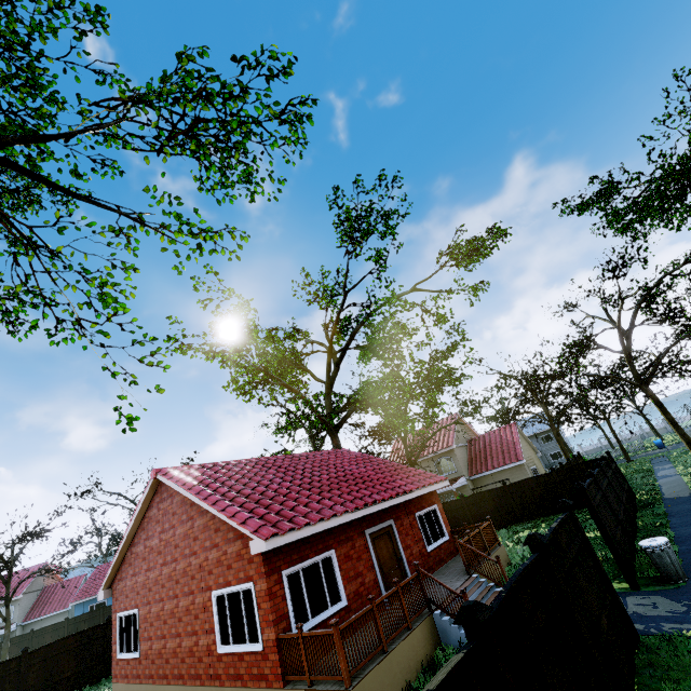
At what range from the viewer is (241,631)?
876cm

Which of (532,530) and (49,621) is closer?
(532,530)

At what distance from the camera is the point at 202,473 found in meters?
12.6

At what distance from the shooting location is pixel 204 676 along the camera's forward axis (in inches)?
369

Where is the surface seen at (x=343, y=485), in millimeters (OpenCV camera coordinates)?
(-61, 5289, 13070)

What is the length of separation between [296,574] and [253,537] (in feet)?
5.74

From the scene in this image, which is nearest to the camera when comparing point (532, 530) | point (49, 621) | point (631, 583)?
point (631, 583)

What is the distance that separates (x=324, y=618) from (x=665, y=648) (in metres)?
7.14

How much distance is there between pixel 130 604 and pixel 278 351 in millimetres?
17370

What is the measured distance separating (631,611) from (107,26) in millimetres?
25758

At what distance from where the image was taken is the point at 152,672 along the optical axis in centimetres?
1103

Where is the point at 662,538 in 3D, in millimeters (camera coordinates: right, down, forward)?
(8305, 5051, 9055)

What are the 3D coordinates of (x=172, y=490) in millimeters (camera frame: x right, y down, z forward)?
(-6034, 5057, 12031)

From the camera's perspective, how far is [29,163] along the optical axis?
1499cm

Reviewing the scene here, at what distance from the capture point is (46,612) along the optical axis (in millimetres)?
43000

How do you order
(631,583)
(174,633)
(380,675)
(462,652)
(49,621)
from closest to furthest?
(462,652) < (380,675) < (631,583) < (174,633) < (49,621)

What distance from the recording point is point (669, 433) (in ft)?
185

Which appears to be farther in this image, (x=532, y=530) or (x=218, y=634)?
(x=532, y=530)

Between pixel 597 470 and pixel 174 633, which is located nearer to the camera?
pixel 174 633

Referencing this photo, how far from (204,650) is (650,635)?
10.6 m

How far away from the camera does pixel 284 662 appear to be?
25.7 feet

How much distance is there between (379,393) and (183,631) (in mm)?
15320

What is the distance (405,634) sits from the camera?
8336 millimetres
